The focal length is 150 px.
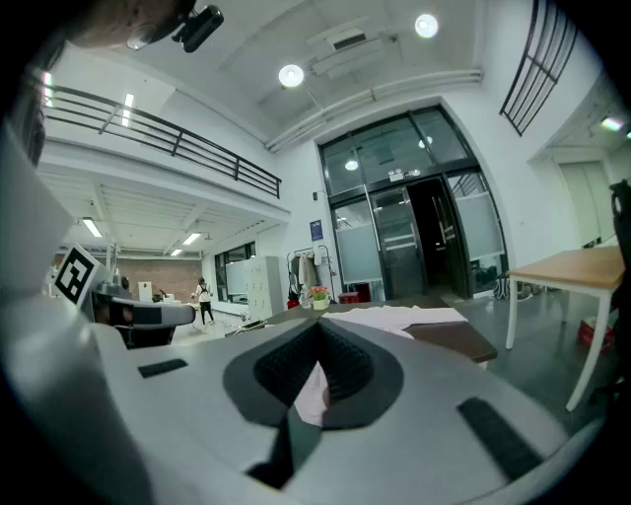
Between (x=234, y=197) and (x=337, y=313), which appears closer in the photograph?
(x=337, y=313)

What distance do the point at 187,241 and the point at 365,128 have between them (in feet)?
18.891

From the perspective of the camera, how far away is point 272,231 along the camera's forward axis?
159.70 inches

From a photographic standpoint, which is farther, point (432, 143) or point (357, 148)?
point (357, 148)

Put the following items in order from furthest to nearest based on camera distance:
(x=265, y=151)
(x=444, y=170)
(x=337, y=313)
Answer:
(x=265, y=151) → (x=444, y=170) → (x=337, y=313)

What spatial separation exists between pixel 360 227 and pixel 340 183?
4.109 ft

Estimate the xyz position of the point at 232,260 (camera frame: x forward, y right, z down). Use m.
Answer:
(5.700, -3.490, 0.602)

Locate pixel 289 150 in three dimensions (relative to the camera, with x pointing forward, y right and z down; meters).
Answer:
(3.999, -0.805, -2.895)

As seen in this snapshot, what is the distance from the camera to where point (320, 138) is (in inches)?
141.86

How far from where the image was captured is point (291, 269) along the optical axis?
3133mm

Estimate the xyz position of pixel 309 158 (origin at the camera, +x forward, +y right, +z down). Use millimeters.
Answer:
(3612, -186, -2340)

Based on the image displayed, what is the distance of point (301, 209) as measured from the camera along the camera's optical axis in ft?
11.806

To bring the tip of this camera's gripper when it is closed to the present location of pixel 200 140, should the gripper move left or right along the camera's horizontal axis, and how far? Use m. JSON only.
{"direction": "left", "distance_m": 2.210}

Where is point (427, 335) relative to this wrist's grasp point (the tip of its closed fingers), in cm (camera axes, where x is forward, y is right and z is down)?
(33.5, 43.4, 29.1)

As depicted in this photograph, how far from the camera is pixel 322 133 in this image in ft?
11.322

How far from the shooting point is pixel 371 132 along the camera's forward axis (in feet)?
10.446

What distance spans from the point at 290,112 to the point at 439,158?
4022 mm

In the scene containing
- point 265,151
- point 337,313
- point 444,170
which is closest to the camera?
point 337,313

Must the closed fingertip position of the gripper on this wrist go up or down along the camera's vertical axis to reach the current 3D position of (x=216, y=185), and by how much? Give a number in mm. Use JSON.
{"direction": "up", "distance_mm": 1077}

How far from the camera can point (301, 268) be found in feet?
9.523

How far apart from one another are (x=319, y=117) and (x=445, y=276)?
4855mm

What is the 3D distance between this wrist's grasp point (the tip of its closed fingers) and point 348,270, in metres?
3.303

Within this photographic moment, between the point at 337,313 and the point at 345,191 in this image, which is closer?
the point at 337,313

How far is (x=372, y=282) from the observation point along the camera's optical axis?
9.950 ft

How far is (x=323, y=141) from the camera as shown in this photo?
3.736 metres

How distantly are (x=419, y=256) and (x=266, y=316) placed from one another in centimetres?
364.1

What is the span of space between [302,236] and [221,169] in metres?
2.296
